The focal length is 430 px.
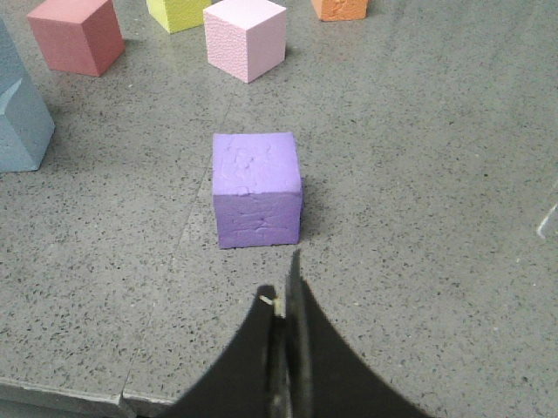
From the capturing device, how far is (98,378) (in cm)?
25.3

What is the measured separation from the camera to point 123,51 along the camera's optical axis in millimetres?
494

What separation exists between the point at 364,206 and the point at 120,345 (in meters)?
0.201

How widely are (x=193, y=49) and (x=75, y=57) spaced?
0.126 meters

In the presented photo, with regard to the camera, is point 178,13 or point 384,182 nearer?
point 384,182

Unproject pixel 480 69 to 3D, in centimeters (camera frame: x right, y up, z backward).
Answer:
(22.7, 14.4, -48.1)

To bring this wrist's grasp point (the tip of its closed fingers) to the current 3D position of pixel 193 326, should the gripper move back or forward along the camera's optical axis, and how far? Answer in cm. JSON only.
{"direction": "forward", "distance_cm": 15.9}

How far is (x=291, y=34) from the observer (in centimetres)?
52.8

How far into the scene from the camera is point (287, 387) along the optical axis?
0.343 feet

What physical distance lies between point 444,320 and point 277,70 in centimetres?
31.4

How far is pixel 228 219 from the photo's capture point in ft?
0.949

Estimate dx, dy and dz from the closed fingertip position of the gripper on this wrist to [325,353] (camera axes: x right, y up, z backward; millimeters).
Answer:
(6, 4, 37)

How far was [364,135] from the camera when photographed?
40.2cm

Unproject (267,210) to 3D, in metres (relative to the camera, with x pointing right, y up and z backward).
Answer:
(-0.006, -0.008, -0.286)

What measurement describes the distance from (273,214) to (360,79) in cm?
24.2

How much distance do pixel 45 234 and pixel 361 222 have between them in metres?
0.238

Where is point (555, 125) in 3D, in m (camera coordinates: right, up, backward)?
(0.268, 0.070, -0.415)

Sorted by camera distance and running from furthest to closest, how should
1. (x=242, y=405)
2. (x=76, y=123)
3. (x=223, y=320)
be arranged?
(x=76, y=123), (x=223, y=320), (x=242, y=405)

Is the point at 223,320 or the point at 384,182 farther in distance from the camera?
the point at 384,182

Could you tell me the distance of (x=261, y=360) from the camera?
3.05 inches

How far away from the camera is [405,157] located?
383mm

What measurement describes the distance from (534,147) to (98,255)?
0.382 meters

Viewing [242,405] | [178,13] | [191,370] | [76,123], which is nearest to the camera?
[242,405]

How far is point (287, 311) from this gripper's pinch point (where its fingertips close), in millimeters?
19

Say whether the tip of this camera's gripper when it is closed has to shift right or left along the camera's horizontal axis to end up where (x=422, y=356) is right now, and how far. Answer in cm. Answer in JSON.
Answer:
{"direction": "right", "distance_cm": 8.6}

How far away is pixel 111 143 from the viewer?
0.391 meters

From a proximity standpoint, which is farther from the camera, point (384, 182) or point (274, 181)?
point (384, 182)
